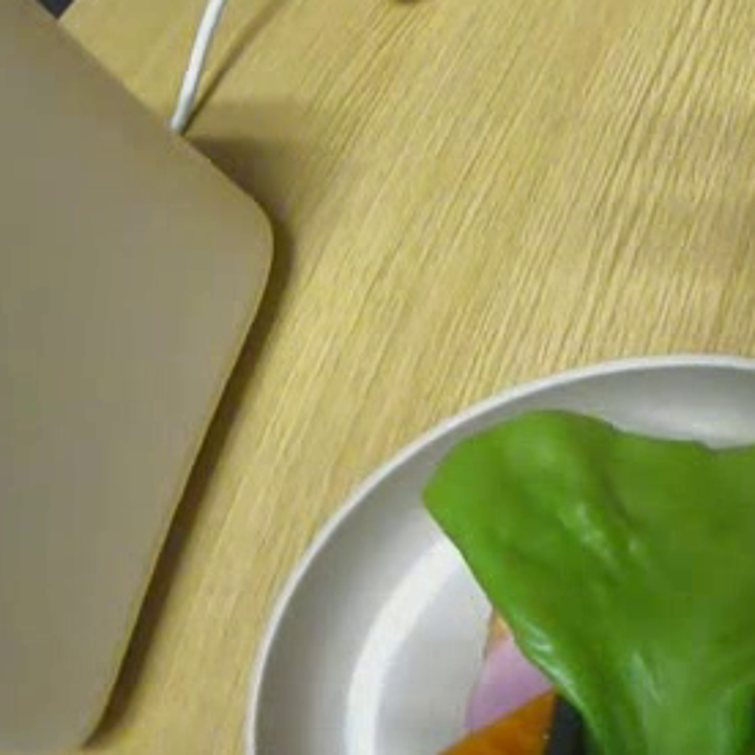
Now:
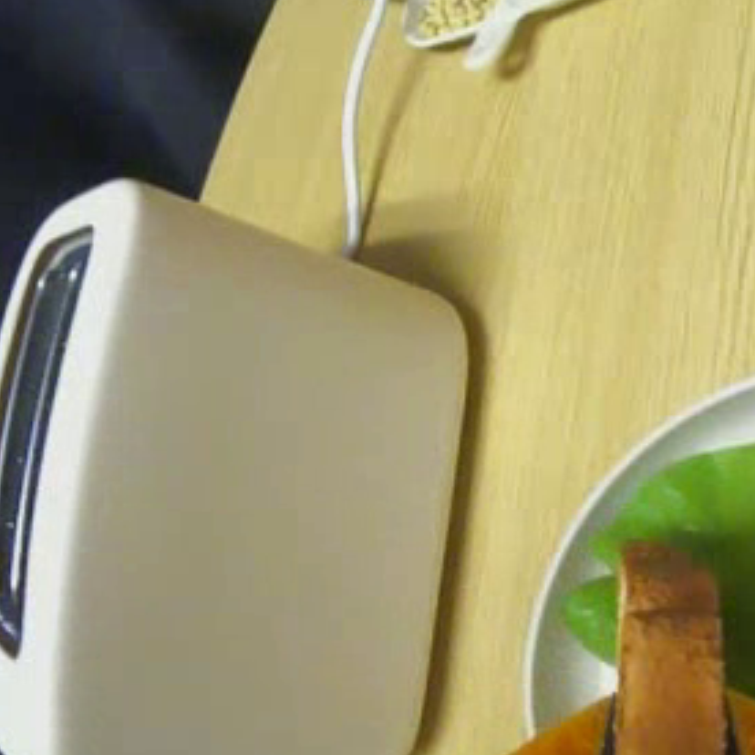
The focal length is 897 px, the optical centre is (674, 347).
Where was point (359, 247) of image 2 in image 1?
[183, 132]
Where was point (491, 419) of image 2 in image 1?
[269, 360]
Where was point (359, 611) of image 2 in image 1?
[62, 552]
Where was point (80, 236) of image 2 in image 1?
out of view
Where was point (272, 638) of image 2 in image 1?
out of view
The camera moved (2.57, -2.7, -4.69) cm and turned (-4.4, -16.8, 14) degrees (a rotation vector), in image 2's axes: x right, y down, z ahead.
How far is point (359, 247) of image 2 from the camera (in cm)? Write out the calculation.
Match in image 1: (183, 132)
Lens distortion: too large to triangulate
Depth by eye ≈ 41.9 cm
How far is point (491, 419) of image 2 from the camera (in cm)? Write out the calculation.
Match in image 1: (269, 360)
Lens distortion: too large to triangulate
Depth by eye ≈ 34.0 cm
